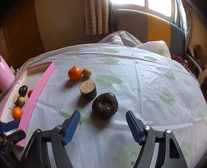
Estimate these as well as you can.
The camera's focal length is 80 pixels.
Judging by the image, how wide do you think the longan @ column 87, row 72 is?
approximately 2.7 centimetres
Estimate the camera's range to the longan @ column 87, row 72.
approximately 20.4 centimetres
